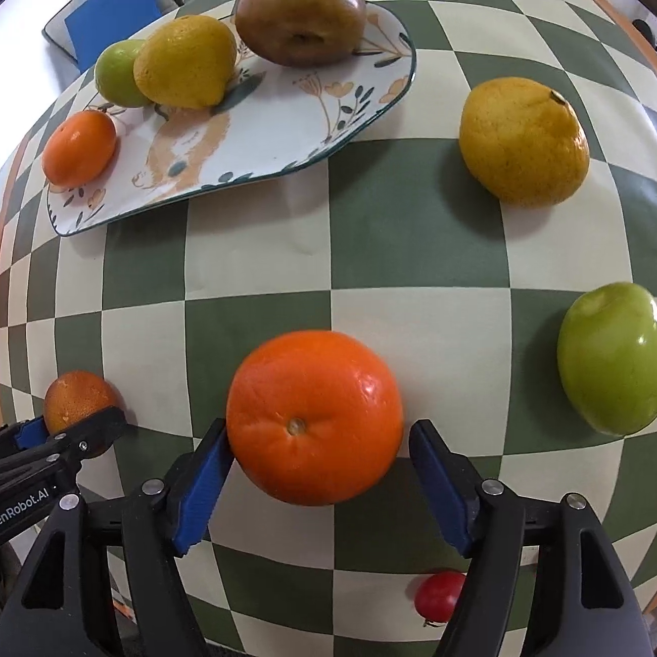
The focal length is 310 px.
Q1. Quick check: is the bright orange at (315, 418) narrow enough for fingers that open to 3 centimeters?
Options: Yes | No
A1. No

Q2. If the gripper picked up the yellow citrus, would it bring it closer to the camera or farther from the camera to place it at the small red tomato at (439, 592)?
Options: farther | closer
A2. farther

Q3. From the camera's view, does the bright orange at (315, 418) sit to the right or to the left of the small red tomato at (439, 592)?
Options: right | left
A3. left

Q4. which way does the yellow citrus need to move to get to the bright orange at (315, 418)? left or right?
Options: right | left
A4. left

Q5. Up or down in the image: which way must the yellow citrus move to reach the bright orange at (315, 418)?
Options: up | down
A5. down

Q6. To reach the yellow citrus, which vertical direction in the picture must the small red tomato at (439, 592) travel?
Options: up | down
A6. up

